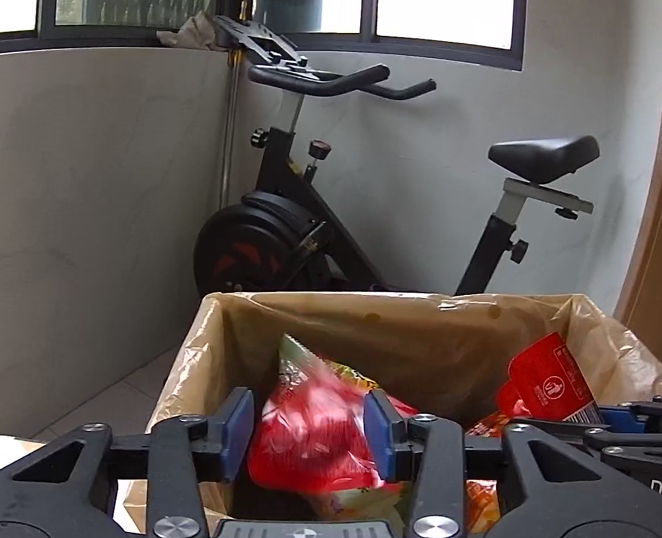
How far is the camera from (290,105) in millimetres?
939

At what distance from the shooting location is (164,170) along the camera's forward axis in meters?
1.077

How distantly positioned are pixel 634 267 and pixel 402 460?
556 millimetres

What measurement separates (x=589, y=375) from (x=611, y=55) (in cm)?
88.3

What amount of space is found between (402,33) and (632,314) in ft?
3.152

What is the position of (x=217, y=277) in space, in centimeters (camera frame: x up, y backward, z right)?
(-2.2, -115.6, -30.1)

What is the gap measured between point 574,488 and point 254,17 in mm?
1509

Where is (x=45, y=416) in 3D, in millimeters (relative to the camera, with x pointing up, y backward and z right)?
(-364, -898, -713)

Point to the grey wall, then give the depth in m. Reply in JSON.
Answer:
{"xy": [19, 225], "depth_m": 0.751}

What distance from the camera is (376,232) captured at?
118.4cm

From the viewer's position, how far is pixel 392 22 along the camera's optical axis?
3.613 feet

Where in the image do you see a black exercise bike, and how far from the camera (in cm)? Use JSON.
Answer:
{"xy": [313, 202], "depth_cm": 102.7}

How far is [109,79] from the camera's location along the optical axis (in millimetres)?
852

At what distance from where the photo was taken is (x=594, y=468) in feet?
0.230

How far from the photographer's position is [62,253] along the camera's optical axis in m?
0.863

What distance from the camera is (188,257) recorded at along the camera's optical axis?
1.228 metres
